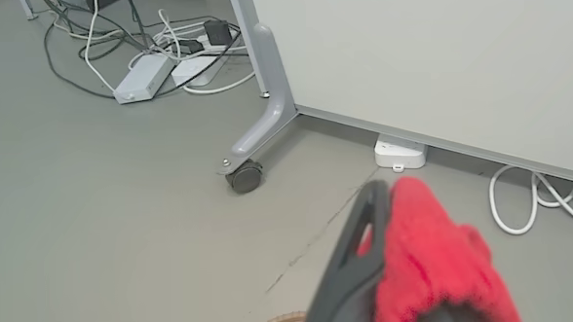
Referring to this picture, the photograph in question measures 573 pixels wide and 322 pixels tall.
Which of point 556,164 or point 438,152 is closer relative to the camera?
point 556,164

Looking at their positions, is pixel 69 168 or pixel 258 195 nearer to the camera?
pixel 258 195

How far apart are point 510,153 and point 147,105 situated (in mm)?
867

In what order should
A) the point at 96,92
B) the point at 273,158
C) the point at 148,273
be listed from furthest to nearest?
1. the point at 96,92
2. the point at 273,158
3. the point at 148,273

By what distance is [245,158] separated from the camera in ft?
2.85

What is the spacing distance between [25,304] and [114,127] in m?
0.47

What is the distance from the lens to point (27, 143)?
3.998 feet

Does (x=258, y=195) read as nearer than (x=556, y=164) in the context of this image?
No

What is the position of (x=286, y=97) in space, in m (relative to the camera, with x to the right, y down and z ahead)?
(0.003, -0.119, 0.923)

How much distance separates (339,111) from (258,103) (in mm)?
296

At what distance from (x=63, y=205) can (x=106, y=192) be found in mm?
80

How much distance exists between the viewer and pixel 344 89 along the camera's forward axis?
2.699 feet

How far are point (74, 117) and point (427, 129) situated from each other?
34.77 inches

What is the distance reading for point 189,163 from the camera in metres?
1.01

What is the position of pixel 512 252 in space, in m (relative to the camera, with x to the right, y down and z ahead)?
(0.324, 0.135, 0.641)

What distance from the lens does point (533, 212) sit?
0.68 meters

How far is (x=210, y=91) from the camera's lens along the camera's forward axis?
1205mm

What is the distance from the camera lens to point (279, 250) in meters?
0.77

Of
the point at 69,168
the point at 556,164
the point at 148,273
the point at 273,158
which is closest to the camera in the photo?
the point at 556,164

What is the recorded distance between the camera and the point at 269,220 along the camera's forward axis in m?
0.82

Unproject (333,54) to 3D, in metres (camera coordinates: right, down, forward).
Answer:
(0.077, -0.173, 0.783)

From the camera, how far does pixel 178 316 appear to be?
72.6cm

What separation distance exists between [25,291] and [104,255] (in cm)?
12.6
